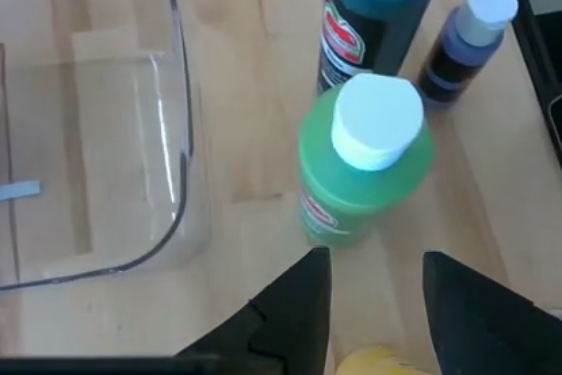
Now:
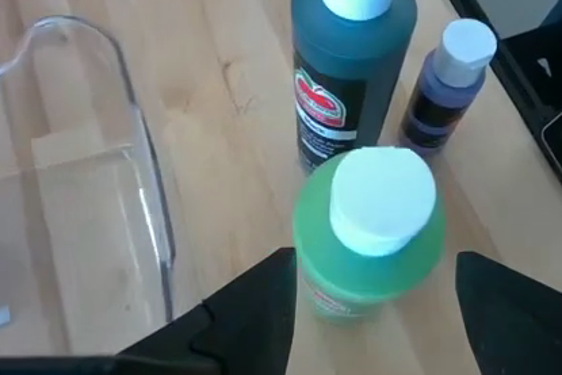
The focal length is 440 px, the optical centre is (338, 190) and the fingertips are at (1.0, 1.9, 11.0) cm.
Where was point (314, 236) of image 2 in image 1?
[317, 150]
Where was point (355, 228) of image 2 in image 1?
[352, 140]
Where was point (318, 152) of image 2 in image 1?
[334, 84]
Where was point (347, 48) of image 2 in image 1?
out of view
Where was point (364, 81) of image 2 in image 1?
[386, 23]
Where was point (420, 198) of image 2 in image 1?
[409, 119]
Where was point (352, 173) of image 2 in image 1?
[356, 93]
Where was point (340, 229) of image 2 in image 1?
[339, 141]
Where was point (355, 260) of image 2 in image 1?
[349, 173]
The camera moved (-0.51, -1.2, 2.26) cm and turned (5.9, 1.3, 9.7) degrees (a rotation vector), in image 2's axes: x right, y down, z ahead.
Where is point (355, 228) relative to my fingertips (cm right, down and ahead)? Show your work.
Match in image 1: (352, 140)
Lens distortion: small
Without the rotation = (352, 140) rotated by (-5.9, -1.3, -9.7) degrees = (337, 185)
Shift in y = 185 - 228 = -43 px
Pixels from centre = 185 - 190 = -5 px
Depth = (focal length * move down - pixels from centre * move ahead) / shift = (440 * (-1.2) - (-5) * 2.26) / (-43) = (-528 - (-11.3)) / (-43) = -516.7 / (-43) = 12.0 cm
Right of the camera = (x - centre x) * depth / focal length = (355 - 338) * 12.0 / 440 = 0.5 cm
Down from the camera = (y - centre y) * depth / focal length = (228 - 190) * 12.0 / 440 = 1.0 cm
Offset = (right, down, depth) - fingertips = (0.5, 1.0, 12.0) - (1.0, 1.9, 11.0) = (-0.5, -0.9, 1.0) cm
Would the fingertips close on that exact spot? maybe
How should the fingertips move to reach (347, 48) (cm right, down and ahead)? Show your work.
Match in image 1: out of view, so can't triangulate
Estimated depth ≈ 16.2 cm
Right of the camera = (x - centre x) * depth / focal length = (347 - 338) * 16.2 / 440 = 0.3 cm
Down from the camera = (y - centre y) * depth / focal length = (48 - 190) * 16.2 / 440 = -5.2 cm
Offset = (right, down, depth) - fingertips = (0.3, -5.2, 16.2) - (1.0, 1.9, 11.0) = (-0.7, -7.1, 5.2) cm
Would the fingertips close on that exact spot? no
